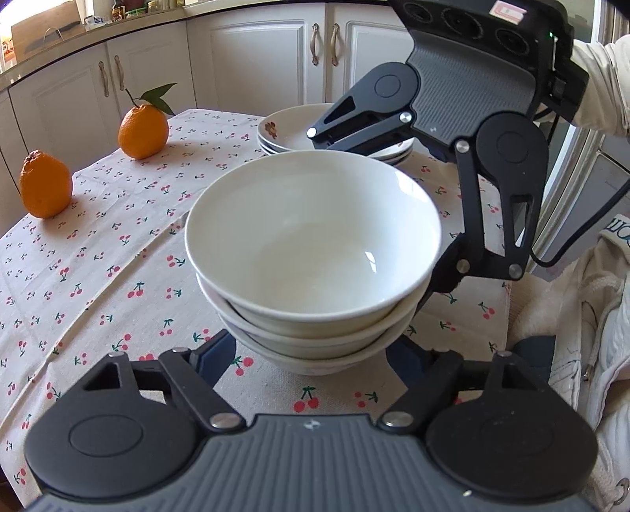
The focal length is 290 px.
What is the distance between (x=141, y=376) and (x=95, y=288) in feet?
0.579

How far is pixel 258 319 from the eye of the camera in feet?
0.306

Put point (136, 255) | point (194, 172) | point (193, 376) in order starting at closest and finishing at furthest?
point (193, 376)
point (136, 255)
point (194, 172)

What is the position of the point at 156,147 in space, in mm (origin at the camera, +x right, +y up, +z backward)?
(-226, 170, -359)

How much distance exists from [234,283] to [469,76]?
16.9 centimetres

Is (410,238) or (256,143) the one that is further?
(256,143)

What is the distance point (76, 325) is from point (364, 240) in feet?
0.738

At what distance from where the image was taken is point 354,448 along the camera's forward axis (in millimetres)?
49

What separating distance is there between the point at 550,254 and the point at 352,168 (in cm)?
72.1

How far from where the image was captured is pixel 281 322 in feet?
0.297

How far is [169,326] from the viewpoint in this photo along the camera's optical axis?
0.185 m

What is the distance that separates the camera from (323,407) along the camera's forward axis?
152 millimetres

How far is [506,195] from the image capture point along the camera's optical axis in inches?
4.59

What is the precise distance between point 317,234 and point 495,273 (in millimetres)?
98

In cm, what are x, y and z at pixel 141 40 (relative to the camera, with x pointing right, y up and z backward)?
(-61.9, 81.5, -69.0)

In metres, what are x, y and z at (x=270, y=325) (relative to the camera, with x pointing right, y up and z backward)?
(-0.013, -0.020, -0.093)

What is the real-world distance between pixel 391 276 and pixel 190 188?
256mm

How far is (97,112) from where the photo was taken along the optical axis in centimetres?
71.0

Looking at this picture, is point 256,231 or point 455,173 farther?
point 455,173

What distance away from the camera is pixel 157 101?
1.081ft

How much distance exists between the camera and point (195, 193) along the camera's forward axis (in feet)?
0.959

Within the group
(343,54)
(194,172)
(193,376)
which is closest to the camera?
(193,376)
